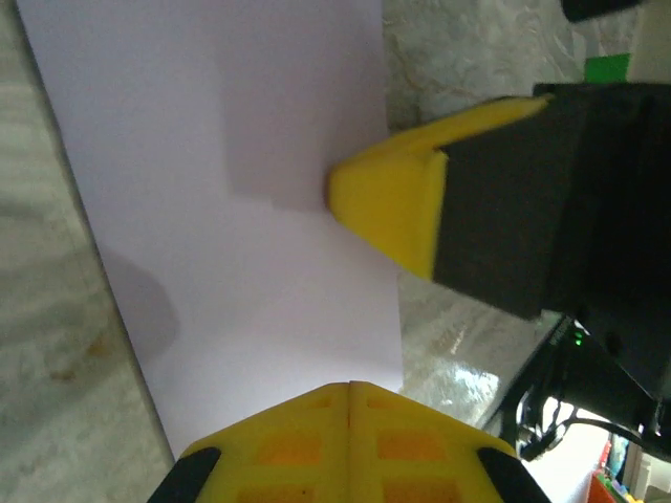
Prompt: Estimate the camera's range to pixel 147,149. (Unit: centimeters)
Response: 8.9 centimeters.

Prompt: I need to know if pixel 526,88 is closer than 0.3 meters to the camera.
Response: Yes.

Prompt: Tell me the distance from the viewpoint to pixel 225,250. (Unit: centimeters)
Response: 10.8 centimeters.

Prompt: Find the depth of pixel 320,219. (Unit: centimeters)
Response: 13.0 centimeters.

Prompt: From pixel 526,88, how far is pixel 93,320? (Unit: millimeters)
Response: 226 millimeters.

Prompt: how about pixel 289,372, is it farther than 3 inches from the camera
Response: Yes.

